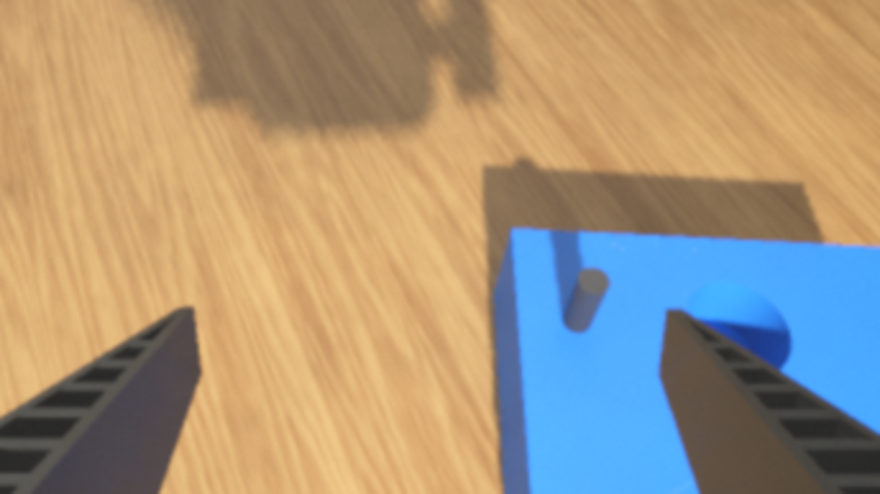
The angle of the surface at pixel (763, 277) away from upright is 89°.
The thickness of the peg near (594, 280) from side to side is 0.011 metres.
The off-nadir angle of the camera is 35°.
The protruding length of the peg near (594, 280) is 0.027 metres.
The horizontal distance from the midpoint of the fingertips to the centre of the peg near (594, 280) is 0.099 metres.
